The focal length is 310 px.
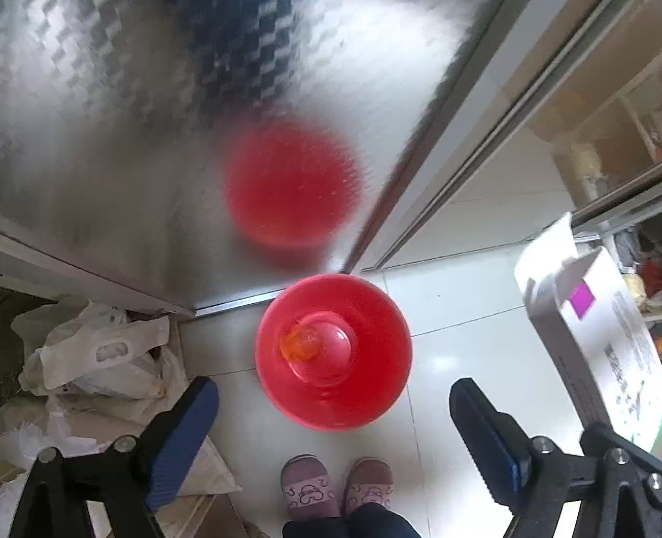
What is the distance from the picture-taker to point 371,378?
472 mm

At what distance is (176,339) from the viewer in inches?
20.59

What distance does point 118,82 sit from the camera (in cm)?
8.3

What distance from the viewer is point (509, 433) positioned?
0.224 feet

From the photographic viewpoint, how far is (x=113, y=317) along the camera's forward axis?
352 millimetres

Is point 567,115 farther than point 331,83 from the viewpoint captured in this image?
Yes

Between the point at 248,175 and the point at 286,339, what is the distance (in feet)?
1.193

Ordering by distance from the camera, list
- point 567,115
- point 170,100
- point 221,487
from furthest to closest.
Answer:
point 221,487 > point 567,115 > point 170,100

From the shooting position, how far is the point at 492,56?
10.4 centimetres

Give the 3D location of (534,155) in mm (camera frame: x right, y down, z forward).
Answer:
(188, -109, 229)

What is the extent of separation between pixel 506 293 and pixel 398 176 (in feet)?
1.962

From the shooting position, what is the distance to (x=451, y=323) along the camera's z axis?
0.648 meters

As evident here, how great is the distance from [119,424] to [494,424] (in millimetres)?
483

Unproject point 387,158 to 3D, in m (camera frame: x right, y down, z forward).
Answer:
(0.040, -0.078, 0.208)

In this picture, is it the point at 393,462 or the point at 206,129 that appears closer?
the point at 206,129

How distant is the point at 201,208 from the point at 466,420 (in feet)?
0.688

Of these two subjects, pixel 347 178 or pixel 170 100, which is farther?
pixel 347 178

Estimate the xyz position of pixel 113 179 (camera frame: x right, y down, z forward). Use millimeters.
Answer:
(-122, -53, 139)

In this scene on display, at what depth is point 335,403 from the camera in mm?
453

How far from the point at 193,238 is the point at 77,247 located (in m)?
0.107

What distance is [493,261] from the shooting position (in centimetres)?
69.9

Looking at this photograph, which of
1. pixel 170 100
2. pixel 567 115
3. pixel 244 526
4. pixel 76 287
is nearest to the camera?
pixel 170 100

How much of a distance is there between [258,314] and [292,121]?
500 mm
